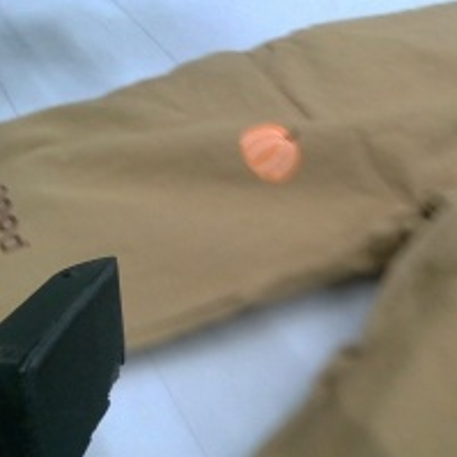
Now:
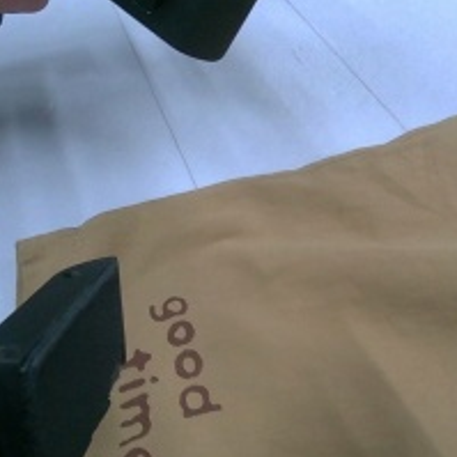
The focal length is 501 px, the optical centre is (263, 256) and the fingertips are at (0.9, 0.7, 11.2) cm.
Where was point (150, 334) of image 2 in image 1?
out of view
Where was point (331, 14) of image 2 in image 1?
out of view
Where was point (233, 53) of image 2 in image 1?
[52, 27]
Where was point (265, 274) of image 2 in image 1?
[64, 162]
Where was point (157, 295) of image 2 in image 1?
out of view
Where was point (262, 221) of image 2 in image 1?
[67, 133]
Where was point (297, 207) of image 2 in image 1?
[93, 121]
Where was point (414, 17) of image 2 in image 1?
out of view
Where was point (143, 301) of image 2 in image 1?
out of view
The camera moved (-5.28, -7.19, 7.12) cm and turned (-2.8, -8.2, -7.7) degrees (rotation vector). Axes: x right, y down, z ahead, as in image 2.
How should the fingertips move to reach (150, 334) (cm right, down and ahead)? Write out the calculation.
Match in image 1: out of view, so can't triangulate
Depth: about 16.5 cm
Right of the camera = (x - centre x) * depth / focal length = (150 - 263) * 16.5 / 501 = -3.7 cm
Down from the camera = (y - centre y) * depth / focal length = (334 - 256) * 16.5 / 501 = 2.6 cm
From the fingertips = (right, down, depth) - fingertips = (-3.7, 2.6, 16.5) - (0.9, 0.7, 11.2) = (-4.6, 1.9, 5.3) cm
Would closing now pinch that exact spot? no
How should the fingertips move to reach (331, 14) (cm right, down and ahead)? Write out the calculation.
Match in image 1: out of view, so can't triangulate
Depth: about 27.4 cm
Right of the camera = (x - centre x) * depth / focal length = (331 - 263) * 27.4 / 501 = 3.7 cm
Down from the camera = (y - centre y) * depth / focal length = (14 - 256) * 27.4 / 501 = -13.2 cm
From the fingertips = (right, down, depth) - fingertips = (3.7, -13.2, 27.4) - (0.9, 0.7, 11.2) = (2.8, -13.9, 16.2) cm
Would closing now pinch that exact spot? no
